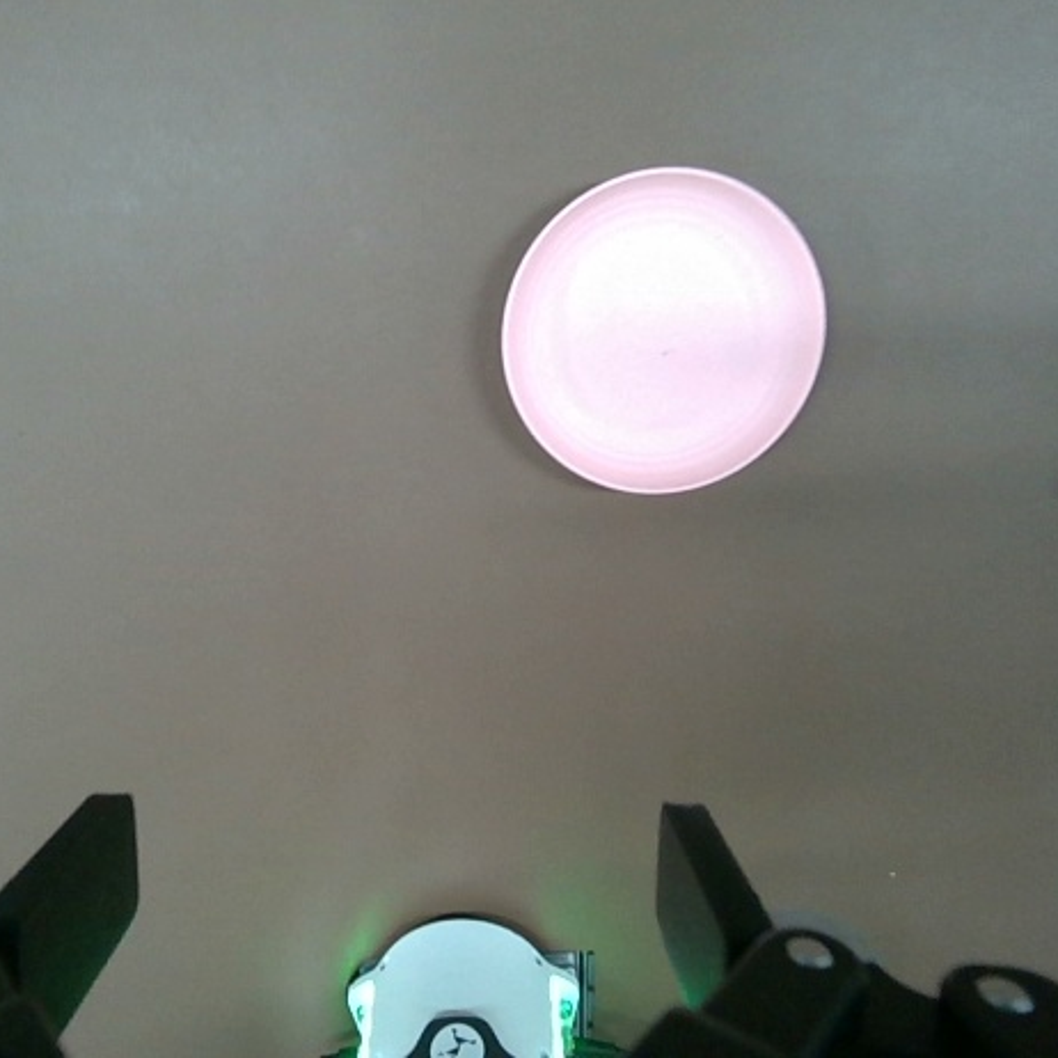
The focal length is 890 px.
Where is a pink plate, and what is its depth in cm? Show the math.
Position in the image: (665, 312)
Edge pixels: (546, 448), (783, 211)
Span in pixels = √((783 − 546)² + (448 − 211)²) = 335 px
Physical span ≈ 20.1 cm
Distance = focal length × physical span / span in pixels = 890 × 20.1 / 335 = 53.4 cm
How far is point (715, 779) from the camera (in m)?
0.670
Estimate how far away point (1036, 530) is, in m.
0.608
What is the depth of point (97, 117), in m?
0.537
